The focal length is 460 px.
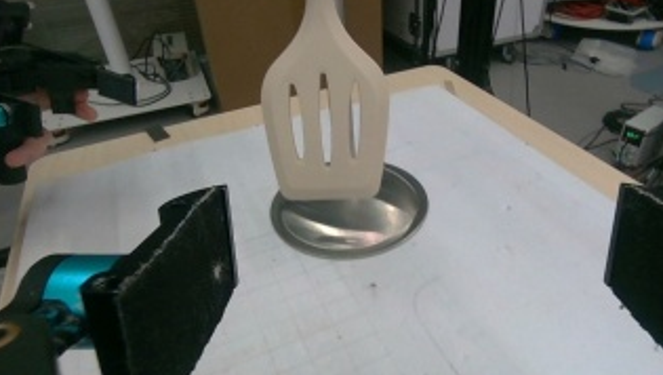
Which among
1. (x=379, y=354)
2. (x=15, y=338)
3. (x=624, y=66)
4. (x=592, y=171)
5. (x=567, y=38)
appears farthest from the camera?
(x=567, y=38)

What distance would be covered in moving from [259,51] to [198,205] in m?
1.876

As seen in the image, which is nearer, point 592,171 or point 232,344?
point 232,344

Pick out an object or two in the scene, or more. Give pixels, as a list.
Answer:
- spatula (327, 129)

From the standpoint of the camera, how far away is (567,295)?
32.3cm

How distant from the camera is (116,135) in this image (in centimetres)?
192.3

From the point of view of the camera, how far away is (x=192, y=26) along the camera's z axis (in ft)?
8.025

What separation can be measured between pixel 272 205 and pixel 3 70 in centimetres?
23.5

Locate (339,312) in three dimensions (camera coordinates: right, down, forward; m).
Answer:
(0.007, 0.091, 0.333)

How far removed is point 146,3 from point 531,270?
2.434 meters

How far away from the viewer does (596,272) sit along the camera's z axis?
0.337 metres

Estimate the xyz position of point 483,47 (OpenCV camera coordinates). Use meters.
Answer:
(0.473, -0.436, 1.390)

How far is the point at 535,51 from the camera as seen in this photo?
2489 mm

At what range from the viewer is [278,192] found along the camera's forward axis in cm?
45.6

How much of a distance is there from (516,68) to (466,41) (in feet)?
3.509

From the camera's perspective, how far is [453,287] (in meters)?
0.341

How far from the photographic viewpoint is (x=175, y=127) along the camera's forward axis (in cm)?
63.7

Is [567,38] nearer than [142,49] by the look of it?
No
